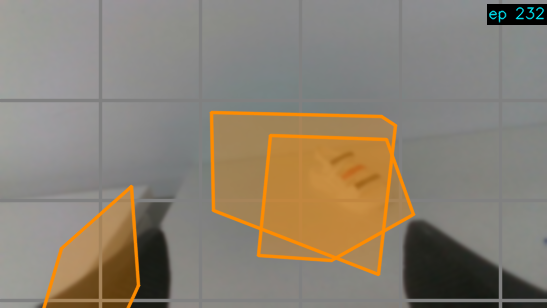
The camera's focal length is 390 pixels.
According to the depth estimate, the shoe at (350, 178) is 0.474 m from the camera.
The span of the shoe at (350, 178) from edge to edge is 0.054 m.
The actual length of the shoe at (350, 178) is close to 0.112 m.
